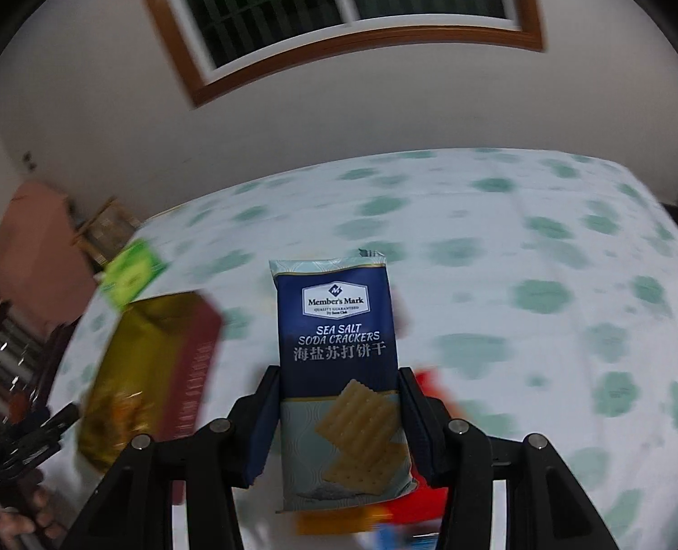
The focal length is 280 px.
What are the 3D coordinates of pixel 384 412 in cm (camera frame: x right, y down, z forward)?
(1.8, 5.3, 9.7)

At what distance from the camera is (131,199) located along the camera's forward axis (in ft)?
4.513

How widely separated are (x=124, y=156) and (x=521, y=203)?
71.95 inches

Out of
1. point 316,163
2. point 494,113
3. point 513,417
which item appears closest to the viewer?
point 513,417

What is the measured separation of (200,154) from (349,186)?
1.120 metres

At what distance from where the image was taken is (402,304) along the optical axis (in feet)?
0.853

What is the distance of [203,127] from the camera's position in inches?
41.84

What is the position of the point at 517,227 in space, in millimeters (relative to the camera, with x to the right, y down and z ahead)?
(218, -62, 287)

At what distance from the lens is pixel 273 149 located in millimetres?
1143

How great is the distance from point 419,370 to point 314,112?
1103 mm

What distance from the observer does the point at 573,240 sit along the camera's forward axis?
250mm

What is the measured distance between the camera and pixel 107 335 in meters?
0.366

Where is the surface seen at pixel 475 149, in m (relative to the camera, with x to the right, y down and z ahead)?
(0.257, -0.244, 0.444)

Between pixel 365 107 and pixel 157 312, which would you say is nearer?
pixel 157 312

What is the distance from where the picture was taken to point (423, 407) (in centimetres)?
8.2

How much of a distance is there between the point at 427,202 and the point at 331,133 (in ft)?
2.889

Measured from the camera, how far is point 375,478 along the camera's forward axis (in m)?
0.083

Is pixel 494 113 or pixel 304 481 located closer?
pixel 304 481

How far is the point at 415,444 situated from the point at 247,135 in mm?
1307

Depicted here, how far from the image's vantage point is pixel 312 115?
101.5cm

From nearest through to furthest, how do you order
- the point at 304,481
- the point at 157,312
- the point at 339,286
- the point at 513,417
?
the point at 304,481, the point at 339,286, the point at 513,417, the point at 157,312

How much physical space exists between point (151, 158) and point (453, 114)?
150.8 centimetres

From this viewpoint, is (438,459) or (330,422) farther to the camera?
(330,422)
